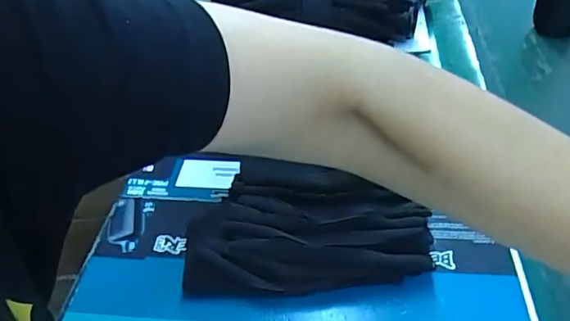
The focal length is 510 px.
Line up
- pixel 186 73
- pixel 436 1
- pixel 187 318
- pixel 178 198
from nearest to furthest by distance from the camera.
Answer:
pixel 186 73 → pixel 187 318 → pixel 178 198 → pixel 436 1

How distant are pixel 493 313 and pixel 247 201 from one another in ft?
0.71

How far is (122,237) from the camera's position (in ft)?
1.54

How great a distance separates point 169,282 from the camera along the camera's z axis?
43.2 cm

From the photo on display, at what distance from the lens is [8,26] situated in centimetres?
16.5

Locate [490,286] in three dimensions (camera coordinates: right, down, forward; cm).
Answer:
(16.7, 10.2, 41.2)

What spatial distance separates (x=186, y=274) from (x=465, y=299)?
227 mm

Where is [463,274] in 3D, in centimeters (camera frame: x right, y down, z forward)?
(14.8, 9.5, 42.3)

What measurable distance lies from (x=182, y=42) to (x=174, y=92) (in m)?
0.02

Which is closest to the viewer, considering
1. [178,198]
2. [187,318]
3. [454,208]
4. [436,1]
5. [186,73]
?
[186,73]

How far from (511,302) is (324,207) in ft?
0.54

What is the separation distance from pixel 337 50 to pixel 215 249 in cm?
22.2

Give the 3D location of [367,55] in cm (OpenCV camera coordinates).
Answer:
(4.2, -5.4, 26.2)

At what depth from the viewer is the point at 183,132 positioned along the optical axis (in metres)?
0.22

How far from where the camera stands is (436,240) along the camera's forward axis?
45.9 cm

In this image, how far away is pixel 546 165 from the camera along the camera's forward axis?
0.705 ft

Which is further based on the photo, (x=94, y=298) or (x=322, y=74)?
(x=94, y=298)

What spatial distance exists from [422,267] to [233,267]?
0.15 metres

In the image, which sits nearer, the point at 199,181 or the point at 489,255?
the point at 489,255

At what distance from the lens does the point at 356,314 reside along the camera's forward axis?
1.333ft

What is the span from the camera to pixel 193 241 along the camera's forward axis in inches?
17.20

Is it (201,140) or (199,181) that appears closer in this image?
(201,140)

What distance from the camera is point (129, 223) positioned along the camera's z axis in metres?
0.48
